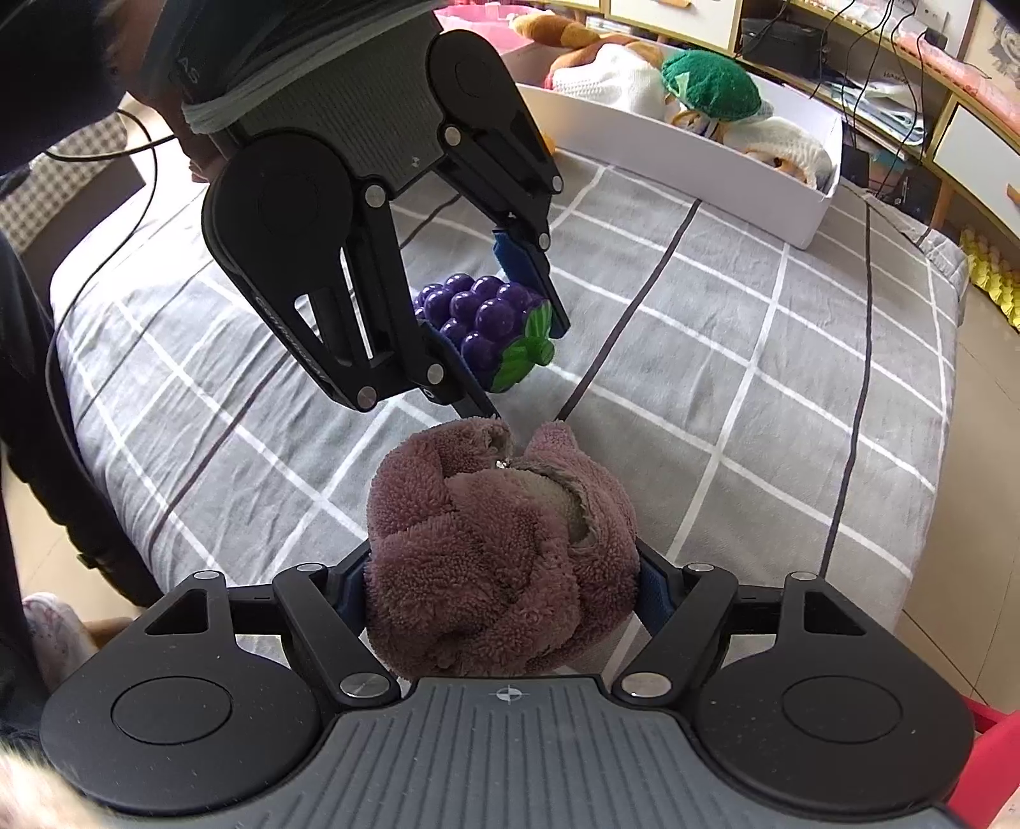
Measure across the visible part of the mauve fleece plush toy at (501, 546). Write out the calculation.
Physical size ≈ 6.1 cm
Edge pixels: (370, 552), (637, 540)
Size in pixels = √((637 - 370)² + (552 - 540)²) = 267 px
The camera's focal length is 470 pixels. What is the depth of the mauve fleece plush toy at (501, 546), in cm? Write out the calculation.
Depth = focal length × physical size / size in pixels = 470 × 6.1 / 267 = 10.7 cm
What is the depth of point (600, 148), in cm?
28.0
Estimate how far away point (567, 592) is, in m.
0.098
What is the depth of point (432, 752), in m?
0.044
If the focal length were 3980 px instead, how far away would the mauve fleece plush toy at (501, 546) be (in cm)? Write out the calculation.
Depth = focal length × physical size / size in pixels = 3980 × 6.1 / 267 = 90.9 cm
